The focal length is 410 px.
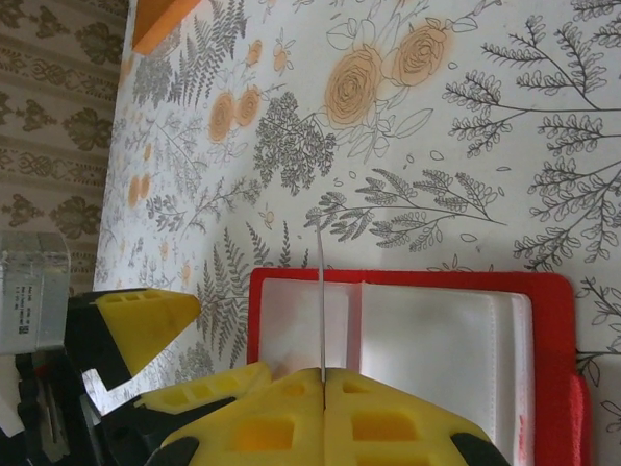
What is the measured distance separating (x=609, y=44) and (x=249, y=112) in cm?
21.7

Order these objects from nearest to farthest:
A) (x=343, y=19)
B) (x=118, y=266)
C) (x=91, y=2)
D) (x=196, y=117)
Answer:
(x=343, y=19), (x=196, y=117), (x=118, y=266), (x=91, y=2)

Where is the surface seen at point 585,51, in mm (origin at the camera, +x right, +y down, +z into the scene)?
(87, -57, 126)

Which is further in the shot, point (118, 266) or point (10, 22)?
point (10, 22)

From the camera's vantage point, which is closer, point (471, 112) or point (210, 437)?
point (210, 437)

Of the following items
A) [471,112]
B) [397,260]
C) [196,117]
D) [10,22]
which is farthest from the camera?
[10,22]

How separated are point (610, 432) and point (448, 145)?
0.107 metres

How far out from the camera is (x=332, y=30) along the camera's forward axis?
22.6 cm

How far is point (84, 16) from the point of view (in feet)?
2.118

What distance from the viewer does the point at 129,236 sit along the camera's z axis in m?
0.479

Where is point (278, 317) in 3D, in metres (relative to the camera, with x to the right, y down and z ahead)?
(-0.017, 0.046, 0.222)

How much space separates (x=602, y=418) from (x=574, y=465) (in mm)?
16

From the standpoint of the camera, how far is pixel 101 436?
175 millimetres

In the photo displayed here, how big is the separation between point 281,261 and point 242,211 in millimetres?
60

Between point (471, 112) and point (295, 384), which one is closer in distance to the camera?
point (295, 384)

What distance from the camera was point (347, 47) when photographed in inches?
8.46

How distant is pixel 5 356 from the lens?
0.170 m

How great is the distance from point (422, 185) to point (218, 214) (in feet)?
0.597

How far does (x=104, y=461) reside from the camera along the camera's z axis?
164 mm

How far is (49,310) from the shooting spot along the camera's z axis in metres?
0.162

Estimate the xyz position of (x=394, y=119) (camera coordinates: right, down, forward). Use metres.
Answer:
(0.038, -0.052, 0.184)

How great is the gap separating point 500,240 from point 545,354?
40 mm

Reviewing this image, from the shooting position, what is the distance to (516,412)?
0.423 ft
